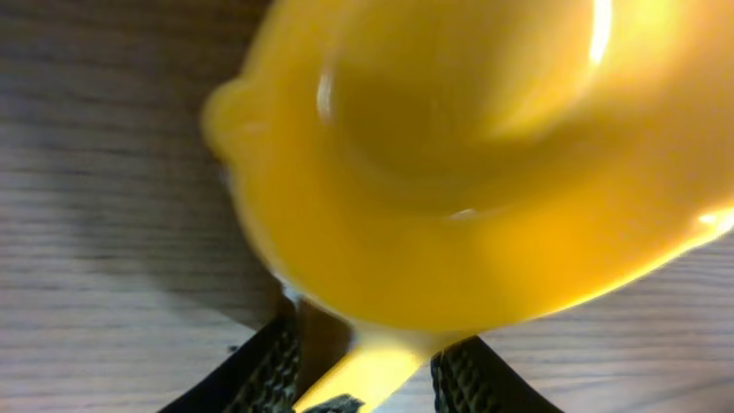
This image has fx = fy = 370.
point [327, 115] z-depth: 2.5 in
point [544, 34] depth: 2.4 in
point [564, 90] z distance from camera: 2.6 in
